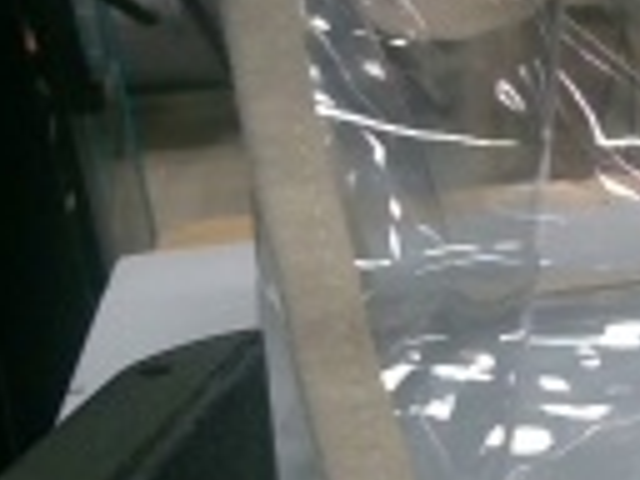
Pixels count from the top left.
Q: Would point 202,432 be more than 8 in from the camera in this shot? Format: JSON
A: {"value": false}
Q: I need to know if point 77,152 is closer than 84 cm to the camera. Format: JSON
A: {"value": false}
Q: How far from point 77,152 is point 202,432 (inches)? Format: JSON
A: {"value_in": 59.2}
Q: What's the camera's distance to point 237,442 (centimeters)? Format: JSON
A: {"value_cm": 9.6}
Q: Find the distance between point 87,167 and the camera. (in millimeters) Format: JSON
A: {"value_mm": 1606}
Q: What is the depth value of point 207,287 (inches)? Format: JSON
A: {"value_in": 16.6}
